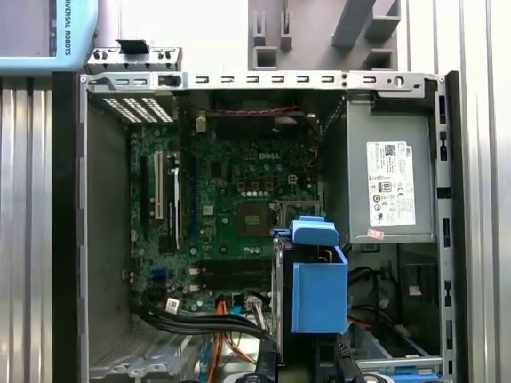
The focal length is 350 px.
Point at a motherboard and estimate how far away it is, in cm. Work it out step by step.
Position in the image: (214, 187)
Edges: (131, 214), (300, 215)
Span in the image = √((300 − 131)² + (215 − 214)²) = 169 px
Actual span ≈ 21.7 cm
Distance from the camera = focal length × actual span ÷ span in the image = 350 × 21.7 ÷ 169 = 44.9 cm
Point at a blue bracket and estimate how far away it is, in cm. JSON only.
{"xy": [75, 12], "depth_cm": 43.9}
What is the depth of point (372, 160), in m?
0.32
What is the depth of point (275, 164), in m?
0.46
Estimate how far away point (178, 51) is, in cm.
35.1
